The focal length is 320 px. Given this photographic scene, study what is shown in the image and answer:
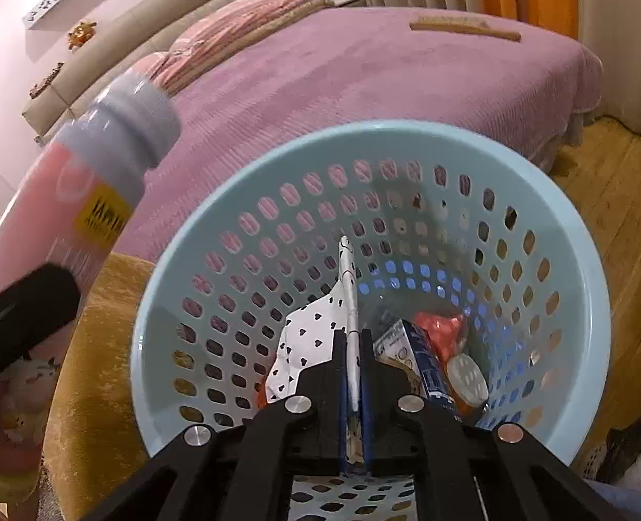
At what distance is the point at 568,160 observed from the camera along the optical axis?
0.891m

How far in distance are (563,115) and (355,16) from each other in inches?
35.80

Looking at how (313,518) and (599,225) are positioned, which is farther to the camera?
(599,225)

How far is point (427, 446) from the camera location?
0.201ft

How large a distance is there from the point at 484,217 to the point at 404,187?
68 mm

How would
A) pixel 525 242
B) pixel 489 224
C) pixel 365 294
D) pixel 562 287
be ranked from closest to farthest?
pixel 562 287, pixel 525 242, pixel 489 224, pixel 365 294

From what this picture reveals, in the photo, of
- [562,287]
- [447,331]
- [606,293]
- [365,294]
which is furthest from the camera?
[365,294]

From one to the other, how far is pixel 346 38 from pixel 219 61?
763 millimetres

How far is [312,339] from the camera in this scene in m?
0.146

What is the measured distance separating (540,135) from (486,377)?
2.091ft

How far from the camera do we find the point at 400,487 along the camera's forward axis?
0.181 m

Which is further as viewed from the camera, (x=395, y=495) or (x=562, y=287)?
(x=395, y=495)

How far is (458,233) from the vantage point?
0.773 ft

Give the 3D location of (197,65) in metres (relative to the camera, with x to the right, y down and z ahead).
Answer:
(-0.619, -0.938, 1.268)

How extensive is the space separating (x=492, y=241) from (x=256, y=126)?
1.996 ft

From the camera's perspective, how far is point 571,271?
115 mm

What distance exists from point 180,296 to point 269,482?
184 millimetres

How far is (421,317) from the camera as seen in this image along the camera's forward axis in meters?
0.322

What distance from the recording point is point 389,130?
204 mm

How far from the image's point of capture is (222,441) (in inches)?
2.74

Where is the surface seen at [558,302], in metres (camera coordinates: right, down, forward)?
(0.120, 0.021, 0.129)

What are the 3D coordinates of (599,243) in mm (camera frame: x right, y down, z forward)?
(843, -56, 700)

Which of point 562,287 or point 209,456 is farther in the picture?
point 562,287
